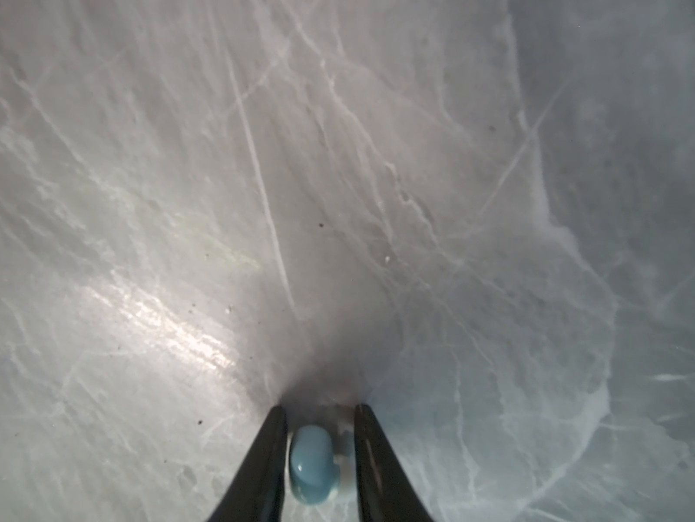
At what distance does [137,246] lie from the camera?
7.8 centimetres

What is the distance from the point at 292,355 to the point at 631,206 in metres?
0.108

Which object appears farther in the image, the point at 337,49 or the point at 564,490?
the point at 564,490

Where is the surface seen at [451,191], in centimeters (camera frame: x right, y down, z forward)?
(2.9, -1.8, 8.5)

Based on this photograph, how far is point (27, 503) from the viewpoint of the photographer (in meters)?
0.094

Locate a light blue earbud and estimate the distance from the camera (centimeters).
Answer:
[313, 461], 9.1 centimeters

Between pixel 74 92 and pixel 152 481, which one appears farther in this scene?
pixel 152 481

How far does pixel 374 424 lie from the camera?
84mm

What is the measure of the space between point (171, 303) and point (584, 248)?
4.89 inches

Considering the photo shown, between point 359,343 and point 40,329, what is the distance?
96mm

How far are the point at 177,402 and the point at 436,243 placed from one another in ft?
0.308

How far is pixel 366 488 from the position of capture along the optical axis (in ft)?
0.257

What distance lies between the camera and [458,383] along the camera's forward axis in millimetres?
101

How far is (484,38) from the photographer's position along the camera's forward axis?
76mm

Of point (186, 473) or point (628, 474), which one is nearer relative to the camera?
point (186, 473)

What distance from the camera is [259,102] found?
0.073 metres

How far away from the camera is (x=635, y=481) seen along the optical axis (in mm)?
121

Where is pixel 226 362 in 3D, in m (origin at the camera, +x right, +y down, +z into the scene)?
(-0.038, 0.030, 0.090)
